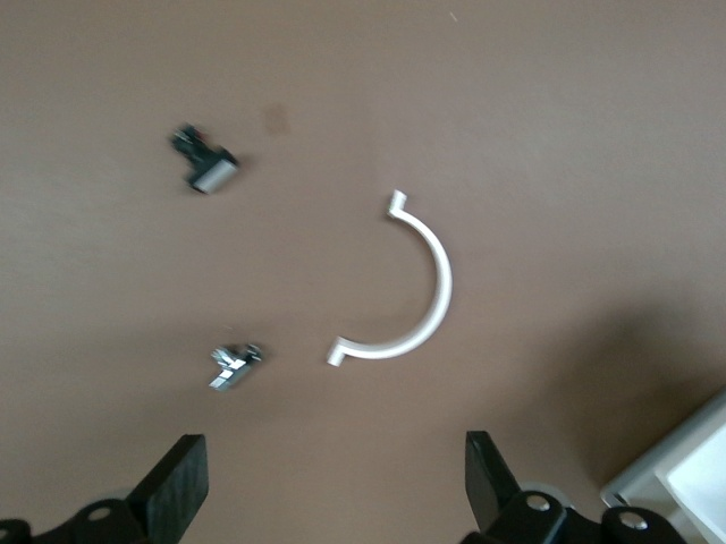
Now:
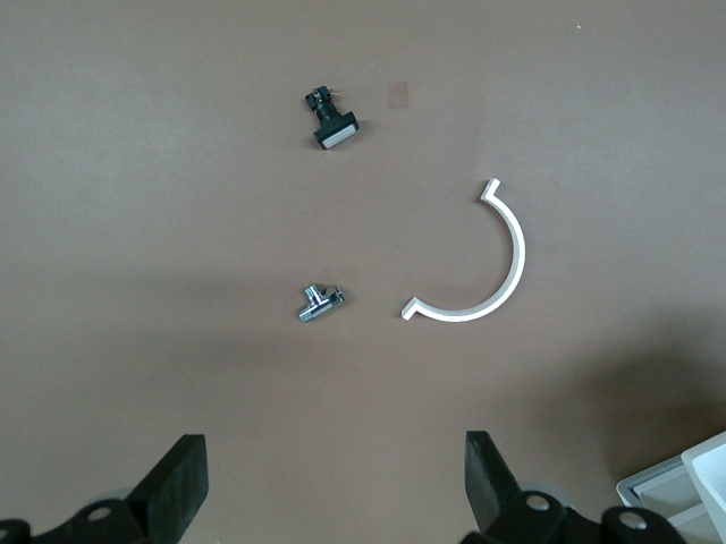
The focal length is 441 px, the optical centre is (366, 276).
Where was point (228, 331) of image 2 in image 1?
[136, 419]
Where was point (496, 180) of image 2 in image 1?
[400, 193]
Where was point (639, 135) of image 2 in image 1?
[540, 118]
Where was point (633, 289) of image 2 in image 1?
[571, 281]
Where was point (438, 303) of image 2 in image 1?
[367, 338]
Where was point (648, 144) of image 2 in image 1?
[551, 126]
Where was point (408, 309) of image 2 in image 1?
[335, 354]
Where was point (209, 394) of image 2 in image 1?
hidden
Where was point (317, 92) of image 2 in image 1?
[182, 133]
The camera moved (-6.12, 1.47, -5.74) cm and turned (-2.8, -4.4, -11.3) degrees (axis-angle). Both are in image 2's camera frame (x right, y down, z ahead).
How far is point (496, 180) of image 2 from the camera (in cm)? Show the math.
In image 1: (400, 193)
Lens distortion: small
With the camera's turn undone = (400, 193) rotated by (2.8, 4.4, 11.3) degrees = (453, 181)
Shift in x = 453 - 496 = -43 px
Pixels from centre = 453 - 366 = 87 px
Depth = (focal length * move right - pixels from centre * move ahead) / shift = (441 * (-6.12) - 87 * (-5.74)) / (-43) = (-2698.92 - (-499.38)) / (-43) = -2199.54 / (-43) = 51.2 cm
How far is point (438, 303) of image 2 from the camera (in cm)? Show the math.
In image 1: (367, 338)
Lens distortion: small
With the camera's turn undone = (367, 338) rotated by (2.8, 4.4, 11.3) degrees = (391, 319)
Shift in x = 391 - 438 = -47 px
Pixels from centre = 391 - 366 = 25 px
Depth = (focal length * move right - pixels from centre * move ahead) / shift = (441 * (-6.12) - 25 * (-5.74)) / (-47) = (-2698.92 - (-143.5)) / (-47) = -2555.42 / (-47) = 54.4 cm
